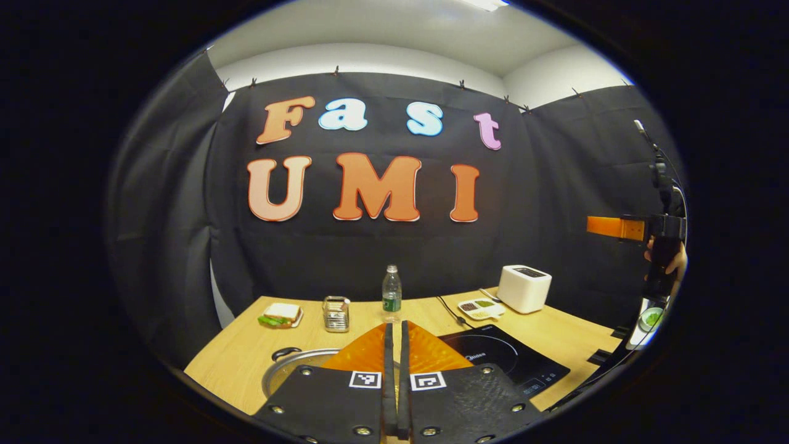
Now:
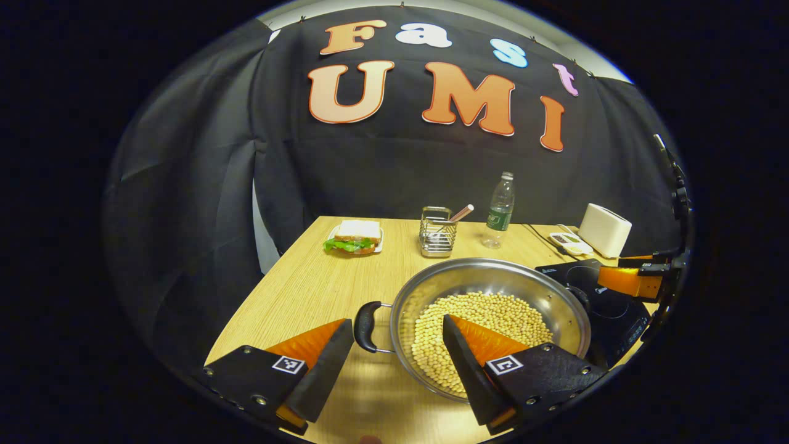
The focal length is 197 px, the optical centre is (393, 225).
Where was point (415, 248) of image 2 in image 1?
[323, 325]
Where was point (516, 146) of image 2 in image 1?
[423, 227]
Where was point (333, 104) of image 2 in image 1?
[266, 202]
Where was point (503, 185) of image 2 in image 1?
[389, 276]
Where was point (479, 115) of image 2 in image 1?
[383, 206]
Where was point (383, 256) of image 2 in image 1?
[298, 329]
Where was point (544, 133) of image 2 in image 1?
[455, 207]
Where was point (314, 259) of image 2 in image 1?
[249, 329]
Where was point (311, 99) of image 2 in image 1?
[249, 194]
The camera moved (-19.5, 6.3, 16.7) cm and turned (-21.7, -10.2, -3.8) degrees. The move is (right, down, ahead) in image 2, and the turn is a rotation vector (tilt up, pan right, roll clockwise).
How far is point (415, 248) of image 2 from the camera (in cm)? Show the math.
Same point in image 1: (323, 325)
Lens distortion: too large to triangulate
Depth: about 49.5 cm
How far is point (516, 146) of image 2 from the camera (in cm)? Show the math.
Same point in image 1: (423, 227)
Lens distortion: too large to triangulate
Depth: about 61.1 cm
